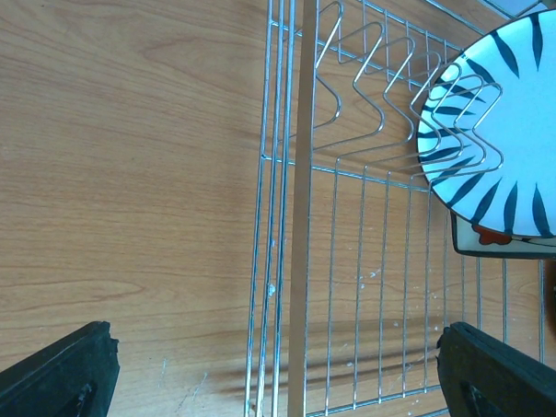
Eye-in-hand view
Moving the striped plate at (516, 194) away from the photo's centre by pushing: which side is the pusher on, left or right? Left
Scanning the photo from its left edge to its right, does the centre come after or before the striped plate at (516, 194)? Before
